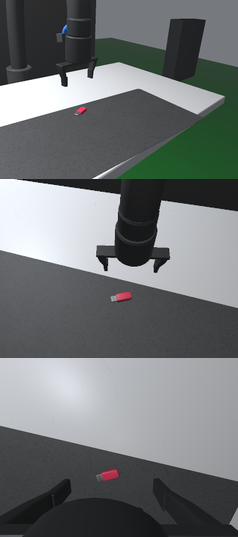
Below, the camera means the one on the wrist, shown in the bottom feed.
**Question:** i need the depth for the spot at pixel [133, 389]
1. 0.155 metres
2. 0.080 metres
3. 0.021 metres
4. 0.042 metres
**Answer:** 1.

**Question:** The USB stick seen at [107, 475] to the spot at pixel [21, 494], how far?
1. 0.305 metres
2. 0.189 metres
**Answer:** 2.

**Question:** Say whether the spot at pixel [23, 384] sits closer to the lens than the spot at pixel [21, 494] does.
1. Yes
2. No
**Answer:** 1.

**Question:** Find the depth of the spot at pixel [200, 426].
1. 0.341 metres
2. 0.162 metres
**Answer:** 2.

**Question:** What's the range from the camera to the USB stick seen at [107, 475]?
1. 0.170 metres
2. 0.342 metres
**Answer:** 1.

**Question:** Let me know the depth of the spot at pixel [119, 469].
1. 0.178 metres
2. 0.268 metres
3. 0.404 metres
**Answer:** 1.

**Question:** How far back from the lens is the spot at pixel [77, 465]?
1. 0.082 metres
2. 0.179 metres
**Answer:** 2.

**Question:** The spot at pixel [77, 465] and the spot at pixel [158, 392]: distance?
1. 0.419 metres
2. 0.195 metres
3. 0.091 metres
4. 0.896 metres
**Answer:** 2.

